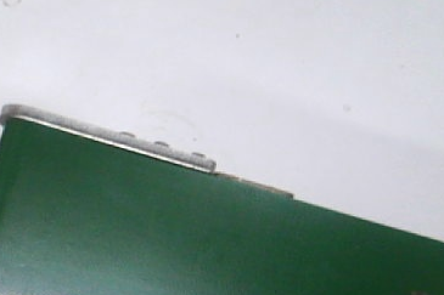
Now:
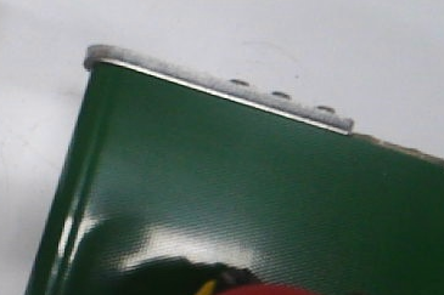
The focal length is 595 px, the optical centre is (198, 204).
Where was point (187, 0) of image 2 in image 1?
[102, 79]
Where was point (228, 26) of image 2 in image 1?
[136, 99]
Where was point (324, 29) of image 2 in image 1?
[218, 102]
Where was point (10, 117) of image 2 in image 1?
out of view
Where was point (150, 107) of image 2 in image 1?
[50, 155]
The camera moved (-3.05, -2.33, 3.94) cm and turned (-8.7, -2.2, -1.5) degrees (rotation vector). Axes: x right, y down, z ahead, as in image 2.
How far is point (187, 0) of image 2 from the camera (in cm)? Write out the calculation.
Match in image 1: (102, 79)
Lens distortion: small
Without the rotation = (102, 79) rotated by (8.7, 2.2, 1.5) degrees = (126, -21)
Parallax in x = 126 - 187 = -61 px
Pixels from centre = 126 - 198 = -72 px
Depth = (focal length * move right - pixels from centre * move ahead) / parallax = (595 * (-3.05) - (-72) * 3.94) / (-61) = (-1814.75 - (-283.68)) / (-61) = -1531.07 / (-61) = 25.1 cm
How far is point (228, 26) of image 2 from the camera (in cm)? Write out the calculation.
Match in image 1: (136, 99)
Lens distortion: small
Without the rotation = (136, 99) rotated by (8.7, 2.2, 1.5) degrees = (161, 2)
Parallax in x = 161 - 228 = -67 px
Pixels from centre = 161 - 198 = -37 px
Depth = (focal length * move right - pixels from centre * move ahead) / parallax = (595 * (-3.05) - (-37) * 3.94) / (-67) = (-1814.75 - (-145.78)) / (-67) = -1668.97 / (-67) = 24.9 cm
